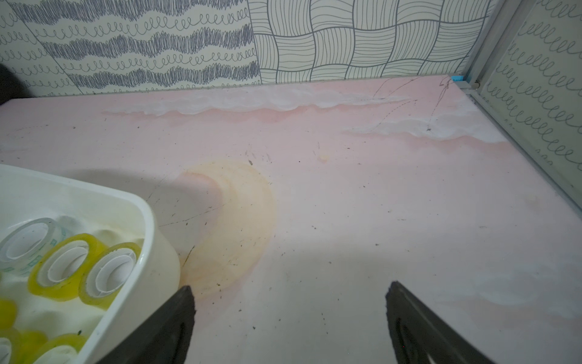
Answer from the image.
Horizontal alignment with the white storage box at pixel (102, 211) requires moving which way, left or right?
Left.
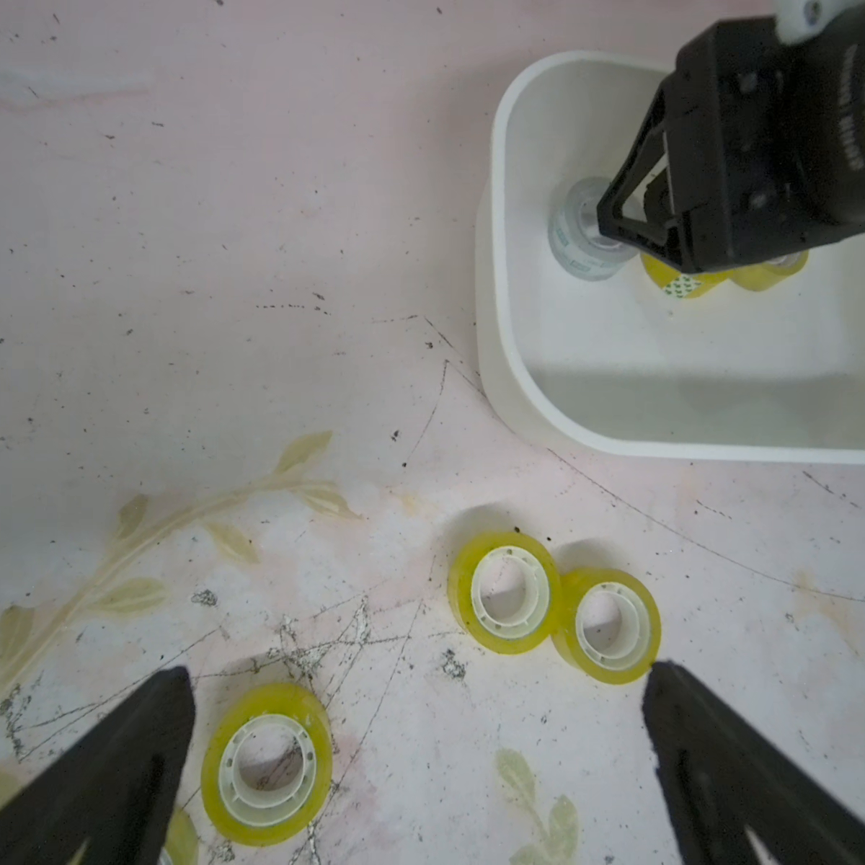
Horizontal alignment with the yellow roll at pixel (256, 818) requires moving which way, left or right?
Left.
